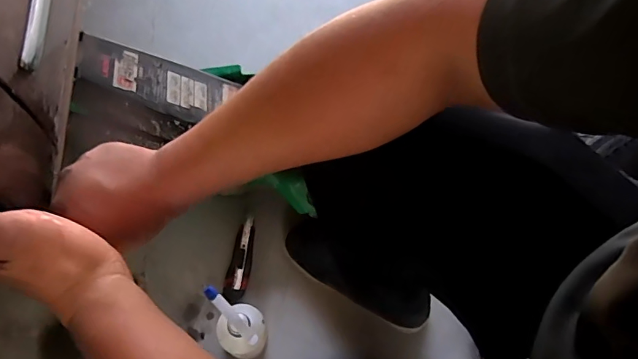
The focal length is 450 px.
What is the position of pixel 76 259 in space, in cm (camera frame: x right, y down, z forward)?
(-15.8, 5.2, 28.6)

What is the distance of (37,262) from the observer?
27.4 centimetres

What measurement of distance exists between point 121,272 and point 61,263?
0.04 meters

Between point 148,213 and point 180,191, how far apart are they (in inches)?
1.31

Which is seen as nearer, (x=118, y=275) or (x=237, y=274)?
(x=118, y=275)

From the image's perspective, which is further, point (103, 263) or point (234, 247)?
point (234, 247)

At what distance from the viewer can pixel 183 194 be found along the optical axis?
36.9cm

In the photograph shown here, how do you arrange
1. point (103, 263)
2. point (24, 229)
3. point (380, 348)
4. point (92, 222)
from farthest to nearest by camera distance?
point (380, 348), point (92, 222), point (103, 263), point (24, 229)

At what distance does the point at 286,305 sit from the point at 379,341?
0.18 metres

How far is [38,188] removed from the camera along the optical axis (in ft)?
1.27

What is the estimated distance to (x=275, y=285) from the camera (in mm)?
793

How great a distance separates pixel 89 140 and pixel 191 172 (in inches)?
15.54

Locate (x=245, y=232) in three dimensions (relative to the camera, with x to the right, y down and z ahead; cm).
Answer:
(-13.7, 10.0, 82.9)

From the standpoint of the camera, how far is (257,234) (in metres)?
0.83

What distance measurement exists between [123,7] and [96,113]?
1.918ft

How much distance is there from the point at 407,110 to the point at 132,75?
496 mm

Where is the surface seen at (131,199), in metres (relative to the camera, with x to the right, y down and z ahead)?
(-0.155, 0.016, 0.366)

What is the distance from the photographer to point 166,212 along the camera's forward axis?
0.37 m

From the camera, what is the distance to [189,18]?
3.559 ft

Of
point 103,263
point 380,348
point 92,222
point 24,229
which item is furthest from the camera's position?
point 380,348

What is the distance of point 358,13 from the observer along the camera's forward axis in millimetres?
305

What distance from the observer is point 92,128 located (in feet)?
2.19

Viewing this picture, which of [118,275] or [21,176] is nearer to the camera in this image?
[118,275]
